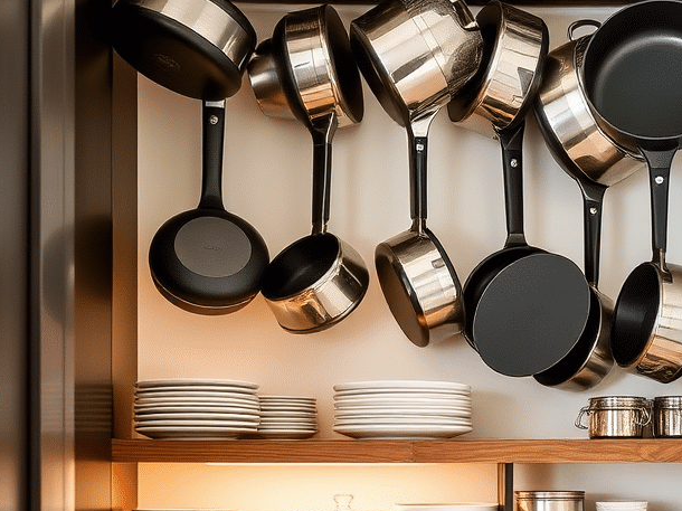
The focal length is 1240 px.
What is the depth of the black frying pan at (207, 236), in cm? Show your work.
Edges: (224, 103), (156, 285)
Real span ≈ 35.7 cm
Apparent span = √((224 - 156)² + (285 - 103)²) = 194 px
Distance = focal length × real span / apparent span = 1240 × 35.7 / 194 = 228.2 cm
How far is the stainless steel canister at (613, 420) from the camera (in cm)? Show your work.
Edges: (575, 419), (651, 417)
Real span ≈ 13.7 cm
Apparent span = √((651 - 575)² + (419 - 417)²) = 76 px
Distance = focal length × real span / apparent span = 1240 × 13.7 / 76 = 223.5 cm
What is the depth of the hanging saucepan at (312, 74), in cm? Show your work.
Edges: (312, 6), (312, 129)
Real span ≈ 22.5 cm
Apparent span = 129 - 6 = 123 px
Distance = focal length × real span / apparent span = 1240 × 22.5 / 123 = 226.8 cm
